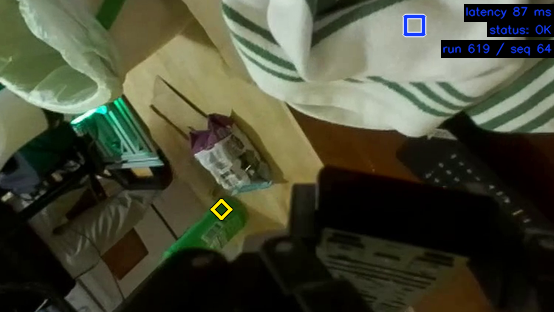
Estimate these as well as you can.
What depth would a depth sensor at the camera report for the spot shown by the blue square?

282 mm

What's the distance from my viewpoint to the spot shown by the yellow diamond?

980 mm

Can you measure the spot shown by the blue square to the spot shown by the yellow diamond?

738 mm

